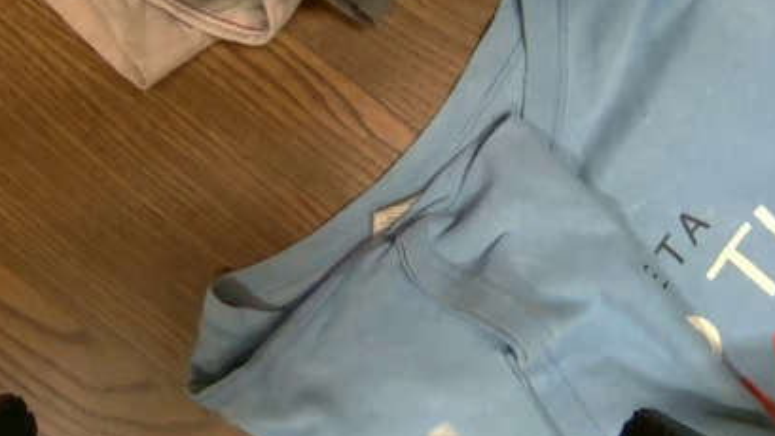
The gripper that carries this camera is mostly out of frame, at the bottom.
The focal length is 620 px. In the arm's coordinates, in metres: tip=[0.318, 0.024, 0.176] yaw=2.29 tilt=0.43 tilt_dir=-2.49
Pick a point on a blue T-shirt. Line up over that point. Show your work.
Blue T-shirt: pixel (637, 241)
Where the gripper would land: (315, 278)
Error right in the image ≈ 0.146 m
Error up in the image ≈ 0.018 m
Image right, in the arm's axes = (cos(yaw), sin(yaw)) = (cos(2.29), sin(2.29)) = (-0.659, 0.752)
Image up, in the arm's axes = (-sin(yaw), cos(yaw)) = (-0.752, -0.659)
Move = error right × image right + error up × image up = 0.146 × (-0.659, 0.752) + 0.018 × (-0.752, -0.659) = (-0.110, 0.098) m
Goal = tip + move = (0.318, 0.024) + (-0.110, 0.098) = (0.208, 0.122) m
Distance to move = √((-0.110)² + 0.098²) = 0.147 m
Already lined up (within 0.02 m)? 0.147 ≥ 0.02, so no
